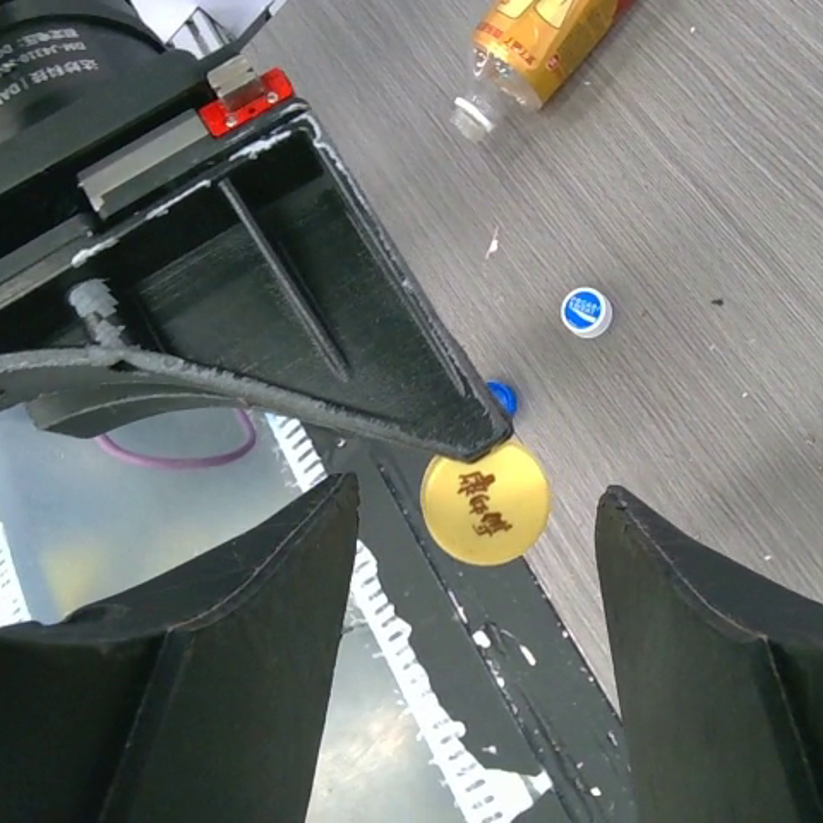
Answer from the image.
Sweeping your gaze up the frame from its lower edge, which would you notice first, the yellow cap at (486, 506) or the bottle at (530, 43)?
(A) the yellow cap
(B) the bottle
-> A
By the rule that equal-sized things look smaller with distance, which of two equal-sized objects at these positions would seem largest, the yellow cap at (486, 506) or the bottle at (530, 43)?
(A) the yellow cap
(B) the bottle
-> A
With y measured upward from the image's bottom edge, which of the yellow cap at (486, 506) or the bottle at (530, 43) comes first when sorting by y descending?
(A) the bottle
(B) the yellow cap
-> A
